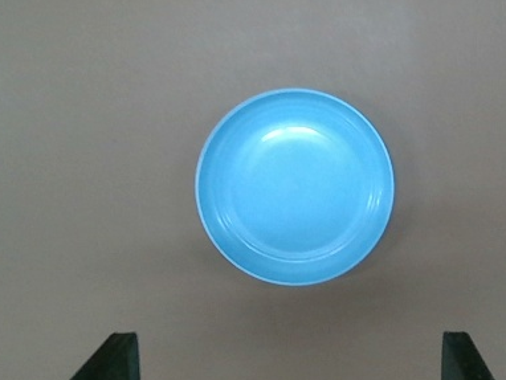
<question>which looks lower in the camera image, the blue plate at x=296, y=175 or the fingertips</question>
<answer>In the camera image, the fingertips appear lower than the blue plate at x=296, y=175.</answer>
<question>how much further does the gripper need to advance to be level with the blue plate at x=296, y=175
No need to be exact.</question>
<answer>The blue plate at x=296, y=175: 0.37 m.</answer>
